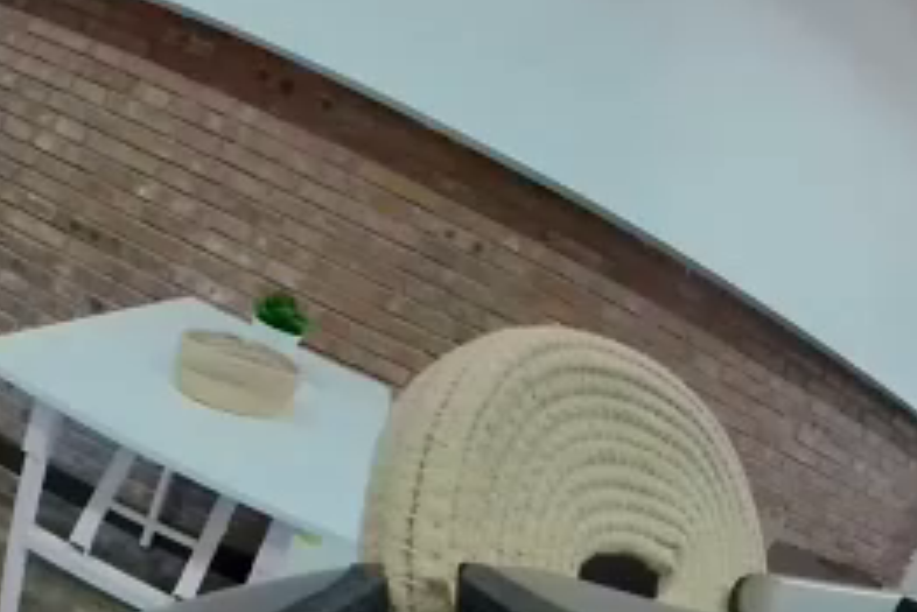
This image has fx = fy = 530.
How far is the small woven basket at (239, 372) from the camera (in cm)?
84.2
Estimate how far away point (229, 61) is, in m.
1.332
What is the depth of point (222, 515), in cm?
72.1
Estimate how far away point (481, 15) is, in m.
1.246
